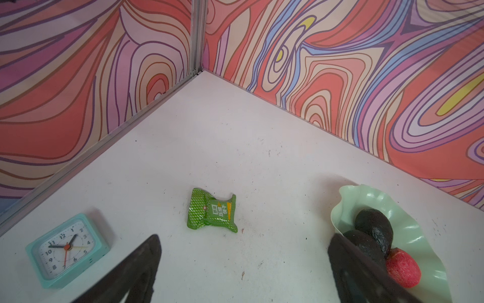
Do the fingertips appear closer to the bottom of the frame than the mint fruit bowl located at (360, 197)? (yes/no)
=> Yes
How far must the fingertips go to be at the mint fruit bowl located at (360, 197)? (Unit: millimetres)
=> 399 millimetres
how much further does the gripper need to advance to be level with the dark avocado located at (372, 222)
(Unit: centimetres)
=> 18.3 centimetres
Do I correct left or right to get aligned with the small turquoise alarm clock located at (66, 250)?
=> Left
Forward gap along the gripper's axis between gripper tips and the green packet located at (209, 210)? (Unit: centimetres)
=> 16.2 centimetres
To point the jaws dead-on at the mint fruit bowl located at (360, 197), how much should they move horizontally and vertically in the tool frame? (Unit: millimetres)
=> Right: 271 millimetres; down: 177 millimetres
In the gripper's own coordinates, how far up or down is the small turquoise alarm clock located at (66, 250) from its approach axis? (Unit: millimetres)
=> Down: 116 millimetres
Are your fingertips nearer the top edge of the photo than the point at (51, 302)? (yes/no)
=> Yes
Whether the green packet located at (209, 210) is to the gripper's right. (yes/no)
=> No
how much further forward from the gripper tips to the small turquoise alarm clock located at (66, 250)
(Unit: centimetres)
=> 7.9 centimetres
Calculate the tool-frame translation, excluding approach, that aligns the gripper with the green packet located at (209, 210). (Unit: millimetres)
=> Left: 57 millimetres; down: 139 millimetres
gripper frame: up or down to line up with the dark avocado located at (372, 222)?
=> Down
